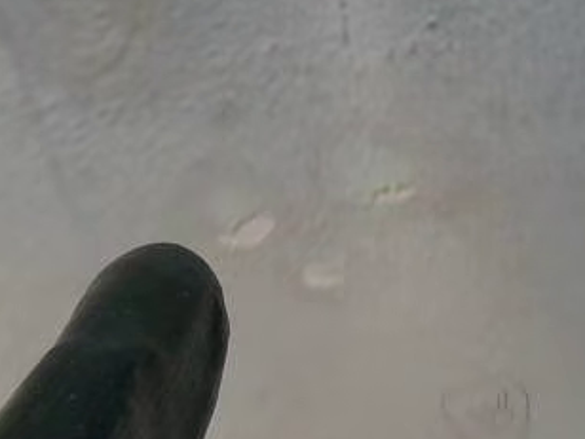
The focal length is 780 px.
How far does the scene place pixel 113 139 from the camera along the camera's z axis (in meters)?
0.215

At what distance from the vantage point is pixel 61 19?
200mm

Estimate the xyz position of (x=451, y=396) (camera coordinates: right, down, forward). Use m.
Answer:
(0.053, 0.059, 0.256)

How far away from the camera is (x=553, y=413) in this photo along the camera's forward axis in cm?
25.9

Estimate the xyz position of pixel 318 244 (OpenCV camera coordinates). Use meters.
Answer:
(0.007, 0.007, 0.229)

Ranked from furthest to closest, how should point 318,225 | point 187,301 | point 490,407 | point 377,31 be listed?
point 490,407
point 318,225
point 377,31
point 187,301

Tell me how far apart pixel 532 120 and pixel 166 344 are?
0.152 meters

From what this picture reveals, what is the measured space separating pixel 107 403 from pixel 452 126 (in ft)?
0.513

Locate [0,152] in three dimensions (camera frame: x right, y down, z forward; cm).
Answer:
(-7.5, -1.7, 21.8)

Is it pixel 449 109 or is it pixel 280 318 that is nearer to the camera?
pixel 449 109

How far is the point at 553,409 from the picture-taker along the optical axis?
258mm

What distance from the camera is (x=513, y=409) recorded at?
25.9cm

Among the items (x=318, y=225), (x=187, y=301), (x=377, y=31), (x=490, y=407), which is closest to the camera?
(x=187, y=301)

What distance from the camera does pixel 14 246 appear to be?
232 millimetres

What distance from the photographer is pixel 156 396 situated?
76 mm

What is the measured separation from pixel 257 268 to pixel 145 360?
15.8cm

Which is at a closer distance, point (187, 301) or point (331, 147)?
point (187, 301)

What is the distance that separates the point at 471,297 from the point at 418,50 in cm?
8.0

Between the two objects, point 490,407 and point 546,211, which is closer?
point 546,211

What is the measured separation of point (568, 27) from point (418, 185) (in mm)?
58

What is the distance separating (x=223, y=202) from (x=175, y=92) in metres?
0.033

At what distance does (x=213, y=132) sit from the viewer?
0.213 metres

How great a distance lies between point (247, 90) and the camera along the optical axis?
0.206 meters
